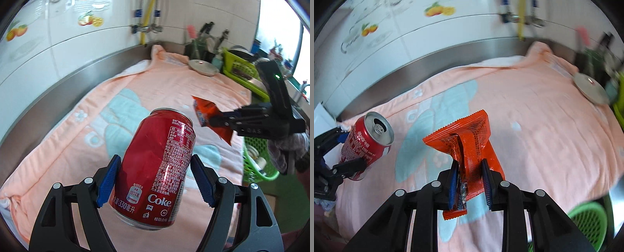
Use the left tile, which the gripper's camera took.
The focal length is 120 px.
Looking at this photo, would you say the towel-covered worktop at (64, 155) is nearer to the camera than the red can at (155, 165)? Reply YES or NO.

NO

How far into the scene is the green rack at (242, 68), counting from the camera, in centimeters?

Looks like 45.0 cm.

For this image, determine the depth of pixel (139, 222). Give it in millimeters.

Its depth is about 65 mm.

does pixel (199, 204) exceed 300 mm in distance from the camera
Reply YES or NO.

NO

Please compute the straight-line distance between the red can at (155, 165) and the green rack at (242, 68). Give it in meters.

Approximately 0.668 m.

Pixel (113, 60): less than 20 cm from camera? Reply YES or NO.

NO

